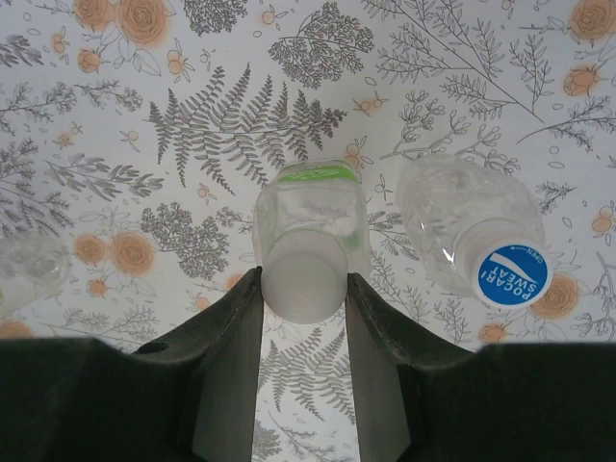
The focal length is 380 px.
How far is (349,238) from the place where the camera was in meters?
0.169

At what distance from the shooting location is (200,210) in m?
0.321

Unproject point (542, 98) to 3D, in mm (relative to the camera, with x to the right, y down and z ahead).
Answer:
(165, -93, 266)

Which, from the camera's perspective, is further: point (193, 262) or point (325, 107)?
point (193, 262)

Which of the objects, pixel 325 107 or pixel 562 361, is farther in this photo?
pixel 325 107

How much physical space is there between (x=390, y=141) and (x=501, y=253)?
16.7 centimetres

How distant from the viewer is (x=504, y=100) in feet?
0.885

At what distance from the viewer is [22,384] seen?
3.2 centimetres

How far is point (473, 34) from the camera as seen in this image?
0.261m

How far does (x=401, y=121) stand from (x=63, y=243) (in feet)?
1.045

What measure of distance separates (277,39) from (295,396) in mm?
309

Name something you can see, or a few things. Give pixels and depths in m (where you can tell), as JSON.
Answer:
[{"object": "clear bottle", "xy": [452, 207]}, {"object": "green bottle", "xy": [310, 207], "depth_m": 0.169}]

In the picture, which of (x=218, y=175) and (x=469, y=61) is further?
(x=218, y=175)

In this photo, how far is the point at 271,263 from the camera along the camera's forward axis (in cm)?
13.9

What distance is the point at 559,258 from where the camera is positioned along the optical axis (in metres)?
0.294

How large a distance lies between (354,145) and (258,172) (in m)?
0.080

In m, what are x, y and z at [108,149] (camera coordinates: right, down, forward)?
(-0.170, -0.067, 0.318)

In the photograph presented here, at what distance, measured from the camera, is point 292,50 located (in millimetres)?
279
